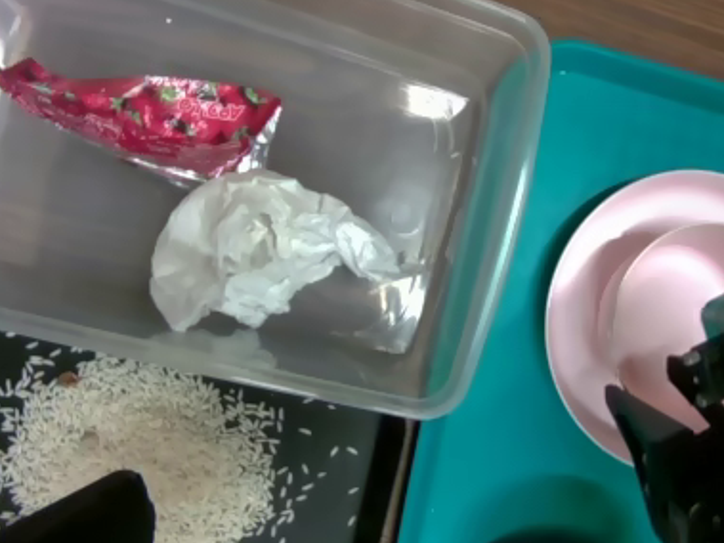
What's the fingertip-to-target distance if the target is the red snack wrapper?
1: 443 mm
2: 295 mm
3: 197 mm

2

